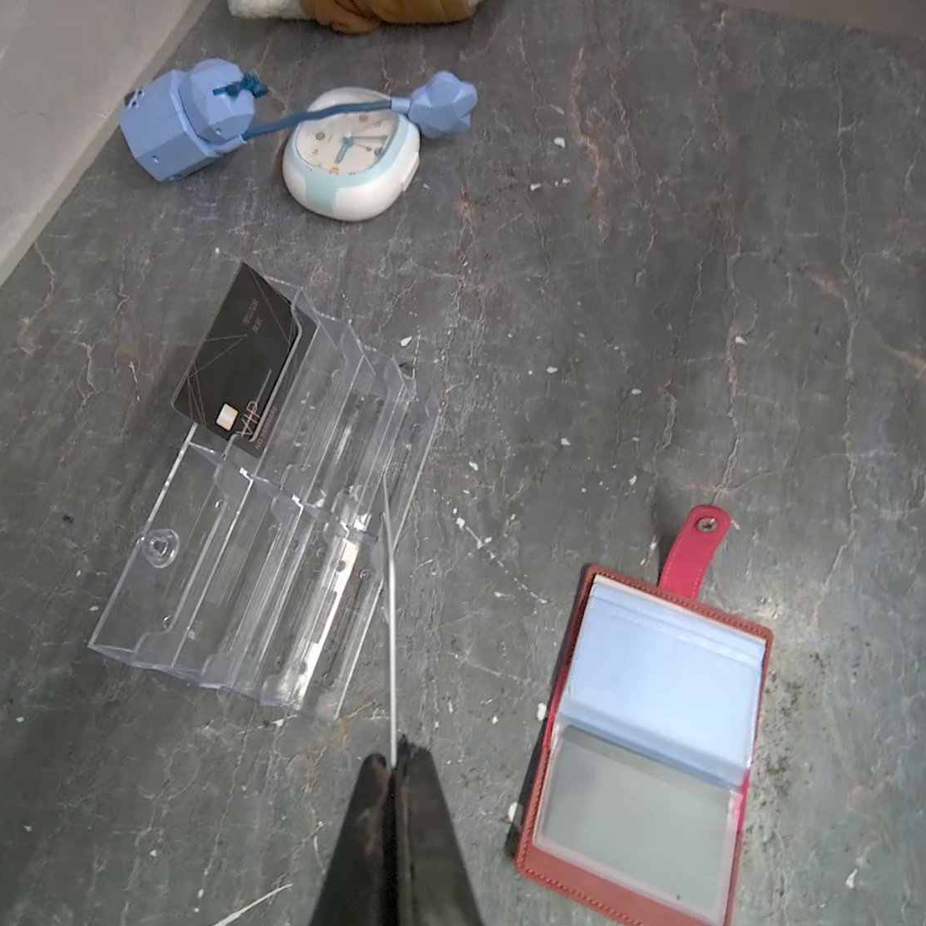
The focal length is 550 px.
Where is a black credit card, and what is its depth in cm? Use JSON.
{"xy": [242, 356], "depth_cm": 30.1}
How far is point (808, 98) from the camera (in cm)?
43.8
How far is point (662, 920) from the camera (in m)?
0.273
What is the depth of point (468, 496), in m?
0.362
